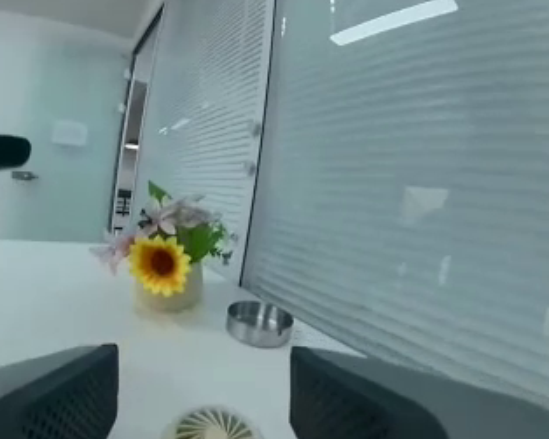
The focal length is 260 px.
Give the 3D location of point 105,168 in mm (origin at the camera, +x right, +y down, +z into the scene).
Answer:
(-1425, -453, 1928)

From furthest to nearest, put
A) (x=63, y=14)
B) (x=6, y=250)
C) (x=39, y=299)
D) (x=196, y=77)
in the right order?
1. (x=63, y=14)
2. (x=196, y=77)
3. (x=6, y=250)
4. (x=39, y=299)

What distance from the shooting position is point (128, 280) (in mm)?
475

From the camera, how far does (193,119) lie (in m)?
0.871

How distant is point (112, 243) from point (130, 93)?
2.236 metres

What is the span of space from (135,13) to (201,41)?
1914mm

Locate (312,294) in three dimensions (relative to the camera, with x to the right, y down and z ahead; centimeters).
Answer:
(7.1, 13.5, 48.1)

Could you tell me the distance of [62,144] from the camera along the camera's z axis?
5.403ft

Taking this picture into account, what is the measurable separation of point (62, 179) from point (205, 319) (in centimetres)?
212.2

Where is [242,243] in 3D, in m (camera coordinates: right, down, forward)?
(-0.072, 0.056, 0.602)

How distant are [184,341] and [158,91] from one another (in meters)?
1.312

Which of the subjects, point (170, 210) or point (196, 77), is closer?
point (170, 210)

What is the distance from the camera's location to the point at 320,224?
1.581ft

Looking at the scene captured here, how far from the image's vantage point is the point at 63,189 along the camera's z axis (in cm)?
170.6

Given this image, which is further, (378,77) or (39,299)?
(378,77)

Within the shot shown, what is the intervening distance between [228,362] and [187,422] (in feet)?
0.495

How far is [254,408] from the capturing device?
0.224 m

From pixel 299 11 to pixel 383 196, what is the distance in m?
0.469

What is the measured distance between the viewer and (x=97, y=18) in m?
1.672

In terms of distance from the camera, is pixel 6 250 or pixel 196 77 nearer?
pixel 6 250

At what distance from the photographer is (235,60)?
712mm

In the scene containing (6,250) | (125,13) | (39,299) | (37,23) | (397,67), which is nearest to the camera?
(39,299)

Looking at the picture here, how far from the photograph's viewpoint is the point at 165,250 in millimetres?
348
